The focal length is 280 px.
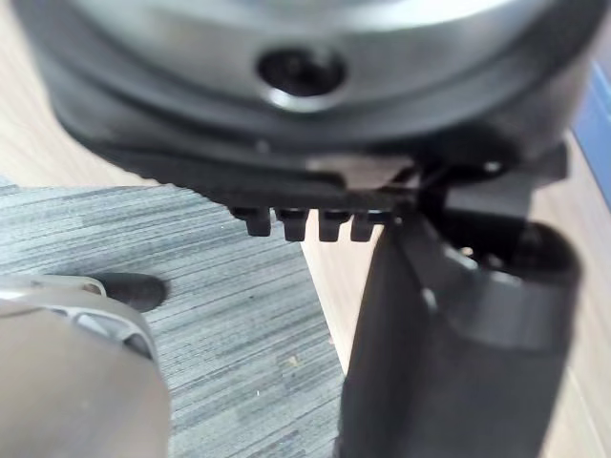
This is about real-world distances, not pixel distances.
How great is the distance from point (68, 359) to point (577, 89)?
0.260 meters

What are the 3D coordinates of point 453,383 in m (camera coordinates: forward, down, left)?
(0.047, 0.023, -0.022)

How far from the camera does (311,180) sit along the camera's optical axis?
6.7 centimetres

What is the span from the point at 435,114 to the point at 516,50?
1.3 centimetres

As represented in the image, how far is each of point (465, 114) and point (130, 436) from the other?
0.240 metres

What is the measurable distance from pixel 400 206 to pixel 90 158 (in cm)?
48.7

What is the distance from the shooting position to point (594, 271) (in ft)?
0.725

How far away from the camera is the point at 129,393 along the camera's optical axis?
0.189 metres

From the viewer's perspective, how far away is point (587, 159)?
0.231 m

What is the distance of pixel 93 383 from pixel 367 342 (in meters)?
0.195

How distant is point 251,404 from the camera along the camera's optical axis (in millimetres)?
549

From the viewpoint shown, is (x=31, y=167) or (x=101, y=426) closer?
(x=101, y=426)

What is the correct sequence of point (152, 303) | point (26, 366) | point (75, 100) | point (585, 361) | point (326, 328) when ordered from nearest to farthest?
1. point (75, 100)
2. point (26, 366)
3. point (585, 361)
4. point (152, 303)
5. point (326, 328)

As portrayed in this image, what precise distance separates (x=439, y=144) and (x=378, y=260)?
26mm

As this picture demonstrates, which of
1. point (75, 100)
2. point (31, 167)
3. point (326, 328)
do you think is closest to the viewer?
point (75, 100)

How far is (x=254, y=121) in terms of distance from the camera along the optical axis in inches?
2.04

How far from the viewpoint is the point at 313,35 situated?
0.044 meters

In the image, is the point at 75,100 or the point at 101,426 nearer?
the point at 75,100

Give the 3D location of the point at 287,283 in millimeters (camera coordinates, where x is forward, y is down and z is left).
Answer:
(605, 83, 65)

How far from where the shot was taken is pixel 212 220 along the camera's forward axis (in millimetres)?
570

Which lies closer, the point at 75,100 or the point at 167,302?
the point at 75,100

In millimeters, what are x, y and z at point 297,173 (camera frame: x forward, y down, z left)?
(64, -16, 5)

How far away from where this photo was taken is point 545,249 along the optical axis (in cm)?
4.9
